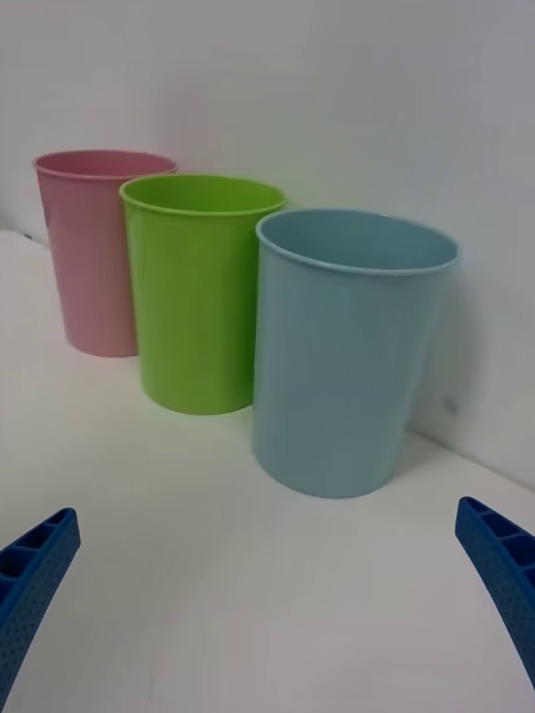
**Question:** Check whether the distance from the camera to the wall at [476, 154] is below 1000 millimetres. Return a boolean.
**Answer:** true

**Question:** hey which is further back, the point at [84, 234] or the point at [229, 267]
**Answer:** the point at [84, 234]

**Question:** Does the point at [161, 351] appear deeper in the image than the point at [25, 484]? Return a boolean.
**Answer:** true

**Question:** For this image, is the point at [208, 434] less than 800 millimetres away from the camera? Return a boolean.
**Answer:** true

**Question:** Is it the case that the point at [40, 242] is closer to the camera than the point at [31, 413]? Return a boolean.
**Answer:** false

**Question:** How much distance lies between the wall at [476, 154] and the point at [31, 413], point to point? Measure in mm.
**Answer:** ~490 millimetres

